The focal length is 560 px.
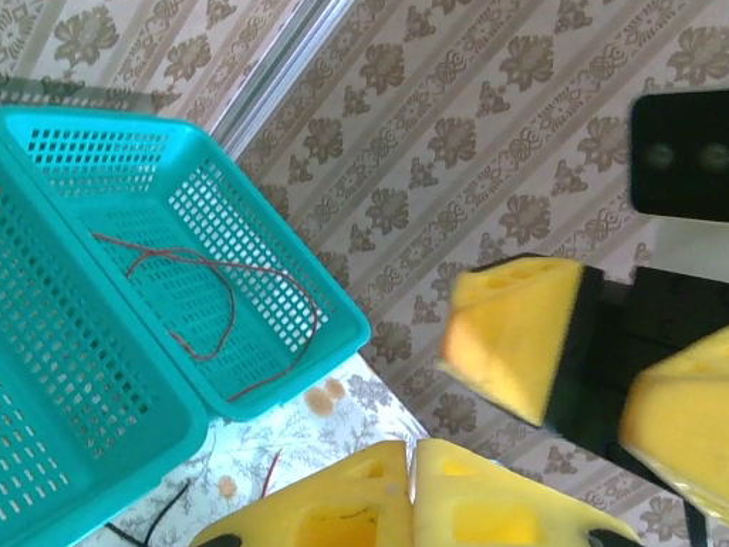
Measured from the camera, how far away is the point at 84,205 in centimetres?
62.1

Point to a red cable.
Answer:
[232, 307]

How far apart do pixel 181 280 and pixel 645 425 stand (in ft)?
2.00

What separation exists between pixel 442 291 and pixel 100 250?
0.46 m

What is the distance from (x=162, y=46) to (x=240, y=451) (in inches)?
17.91

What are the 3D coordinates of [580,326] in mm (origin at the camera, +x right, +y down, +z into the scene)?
(75, 18, 188)

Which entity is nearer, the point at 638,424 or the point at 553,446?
the point at 638,424

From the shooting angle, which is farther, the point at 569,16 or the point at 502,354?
the point at 569,16

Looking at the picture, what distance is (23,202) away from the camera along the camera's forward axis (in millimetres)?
449

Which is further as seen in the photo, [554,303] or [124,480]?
[124,480]

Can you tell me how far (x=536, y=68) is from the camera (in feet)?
2.18

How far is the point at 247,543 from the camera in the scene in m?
0.06

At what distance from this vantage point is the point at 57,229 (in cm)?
44.3

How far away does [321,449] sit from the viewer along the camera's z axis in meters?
0.62

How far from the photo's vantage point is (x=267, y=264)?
2.233 feet

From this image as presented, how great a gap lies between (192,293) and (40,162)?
7.83 inches

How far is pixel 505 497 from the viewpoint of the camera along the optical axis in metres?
0.07

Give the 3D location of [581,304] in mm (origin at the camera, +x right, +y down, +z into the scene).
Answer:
(75, 11, 187)
